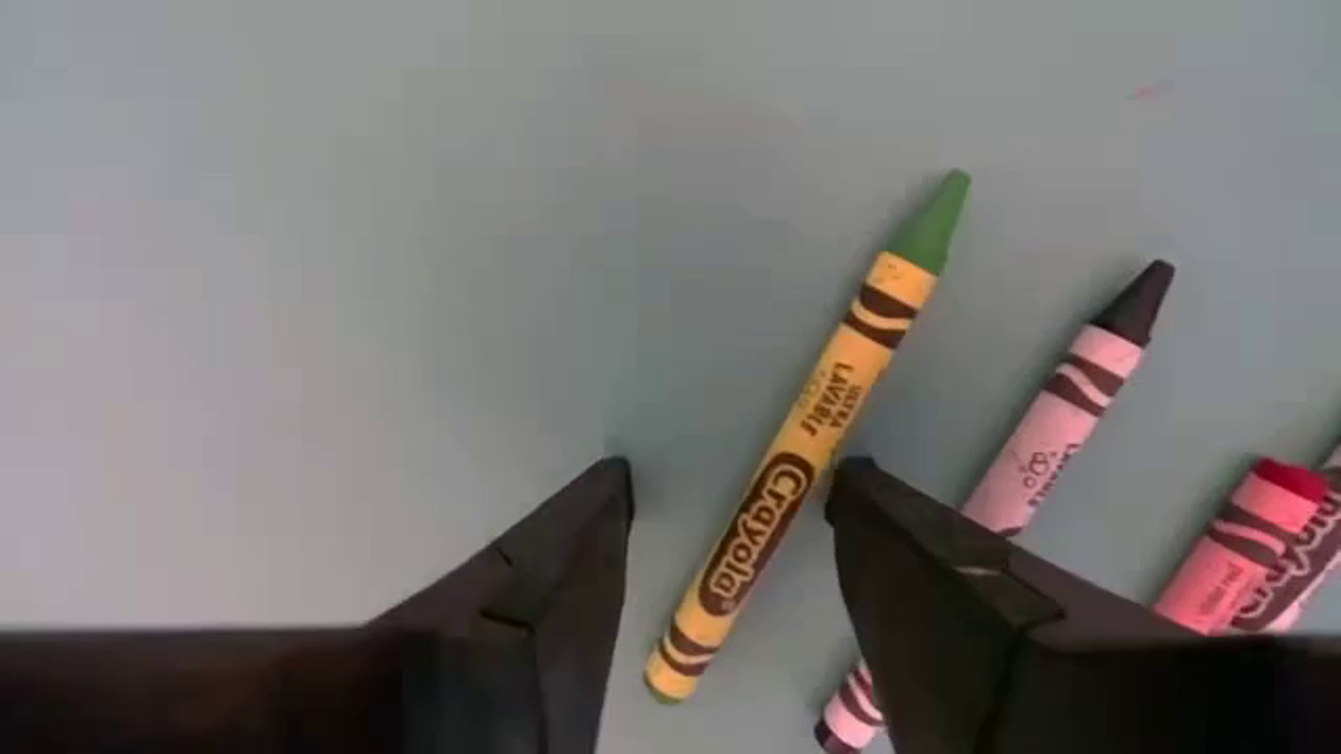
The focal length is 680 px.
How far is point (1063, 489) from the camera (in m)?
0.100
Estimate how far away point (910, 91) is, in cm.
8.5
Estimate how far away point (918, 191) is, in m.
0.088
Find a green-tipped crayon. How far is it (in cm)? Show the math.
Position in the image: (807, 445)
Endpoints: (658, 698), (962, 173)
Apparent size = sqrt((962 - 658)^2 + (698 - 173)^2) = 607 px
Physical size: about 9.1 cm
Distance from the camera = focal length * physical size / apparent size = 680 * 9.1 / 607 = 10.2 cm
